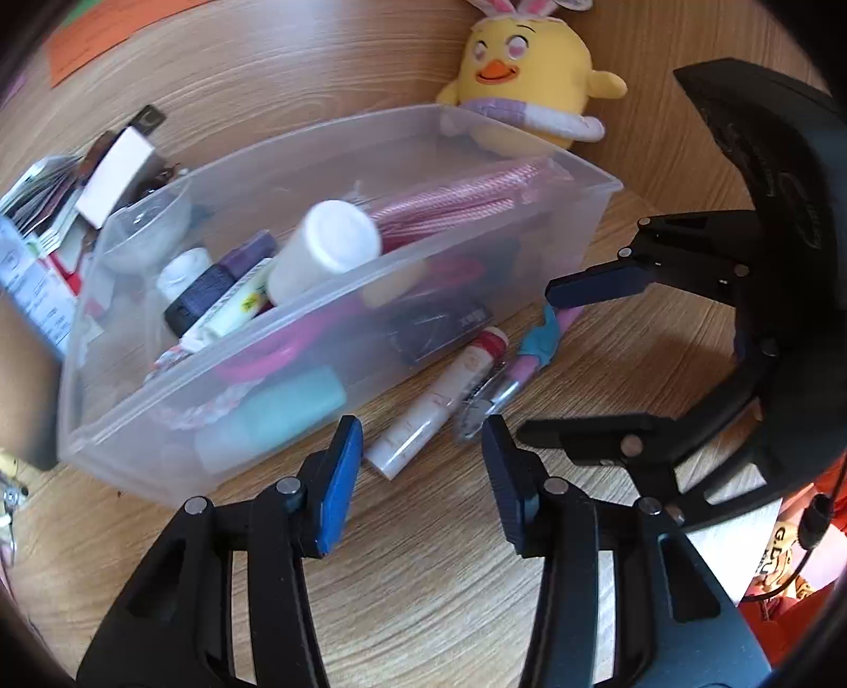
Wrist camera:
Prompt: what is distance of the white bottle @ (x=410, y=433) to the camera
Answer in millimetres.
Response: About 125 mm

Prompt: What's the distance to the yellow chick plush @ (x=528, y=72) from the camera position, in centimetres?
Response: About 20.6 cm

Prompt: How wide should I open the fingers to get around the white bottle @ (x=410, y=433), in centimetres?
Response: About 1.4 cm

